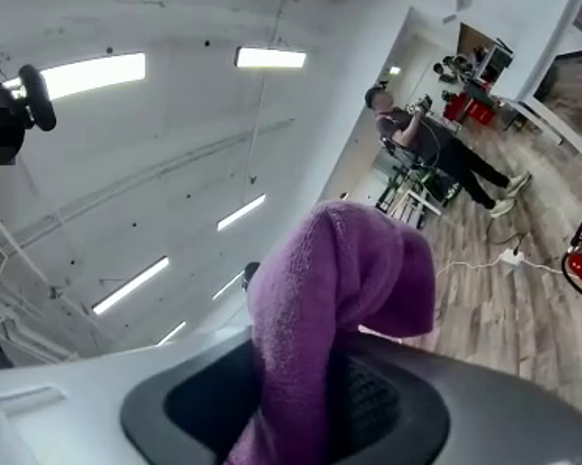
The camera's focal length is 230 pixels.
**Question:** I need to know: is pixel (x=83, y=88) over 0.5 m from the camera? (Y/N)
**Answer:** Y.

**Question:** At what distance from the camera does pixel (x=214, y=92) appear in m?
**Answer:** 2.67 m.

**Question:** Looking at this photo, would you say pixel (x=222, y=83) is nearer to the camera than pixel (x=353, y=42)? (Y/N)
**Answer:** Y.

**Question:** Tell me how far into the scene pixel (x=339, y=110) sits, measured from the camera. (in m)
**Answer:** 3.88 m.

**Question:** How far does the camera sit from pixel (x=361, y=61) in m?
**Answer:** 3.20 m.

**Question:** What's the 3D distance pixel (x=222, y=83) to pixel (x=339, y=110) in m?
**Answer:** 2.17 m.

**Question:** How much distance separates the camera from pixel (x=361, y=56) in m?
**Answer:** 3.15 m.

